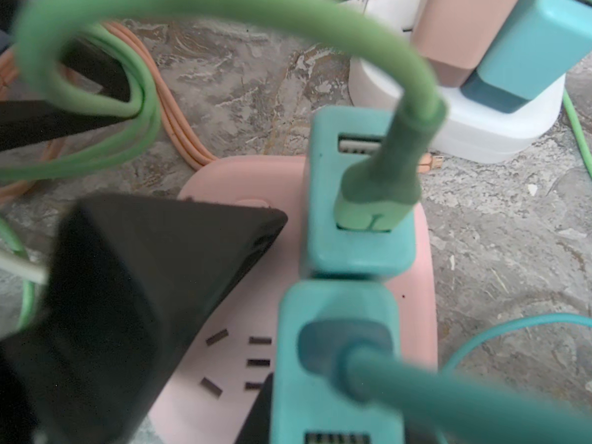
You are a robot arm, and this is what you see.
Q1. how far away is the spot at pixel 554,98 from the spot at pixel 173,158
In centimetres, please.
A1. Roughly 17.7 centimeters

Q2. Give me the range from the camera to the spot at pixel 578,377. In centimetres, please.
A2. Roughly 14.1 centimeters

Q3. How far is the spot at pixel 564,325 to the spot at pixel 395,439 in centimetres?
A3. Roughly 13.4 centimeters

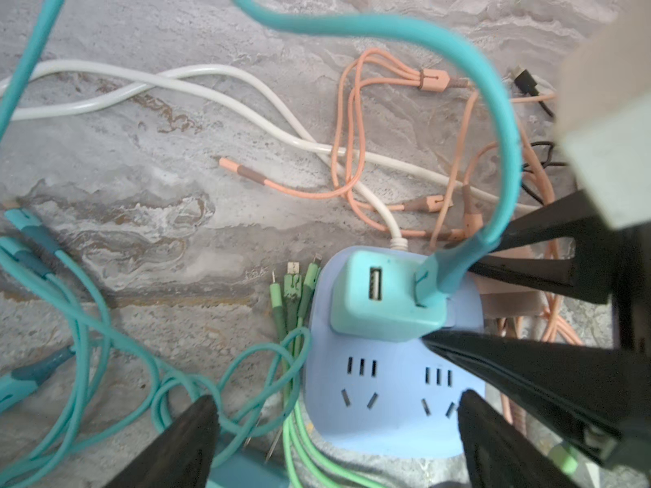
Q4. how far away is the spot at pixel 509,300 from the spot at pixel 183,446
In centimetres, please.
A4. Roughly 17.1 centimeters

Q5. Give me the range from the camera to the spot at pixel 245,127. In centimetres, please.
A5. Roughly 20.0 centimeters

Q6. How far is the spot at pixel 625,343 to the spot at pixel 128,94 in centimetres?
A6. Roughly 30.1 centimeters

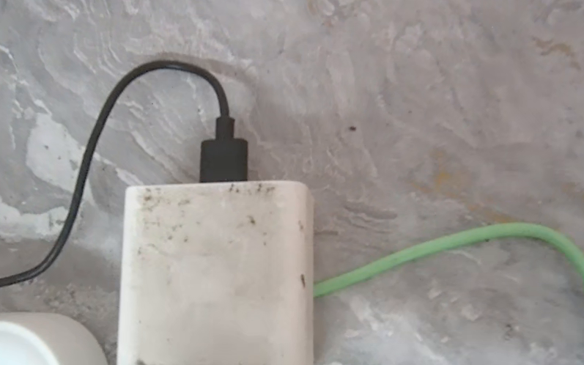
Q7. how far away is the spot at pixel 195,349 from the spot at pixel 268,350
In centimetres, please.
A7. Roughly 2.0 centimeters

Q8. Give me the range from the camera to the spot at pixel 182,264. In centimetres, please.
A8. Roughly 13.1 centimeters

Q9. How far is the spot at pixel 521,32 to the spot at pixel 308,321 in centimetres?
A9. Roughly 10.8 centimeters

